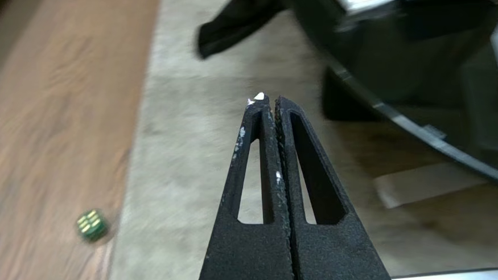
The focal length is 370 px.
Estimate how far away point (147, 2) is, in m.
1.222
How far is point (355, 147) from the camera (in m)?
0.918
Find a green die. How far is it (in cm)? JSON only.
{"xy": [91, 225], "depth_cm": 74.9}
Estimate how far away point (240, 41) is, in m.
1.123
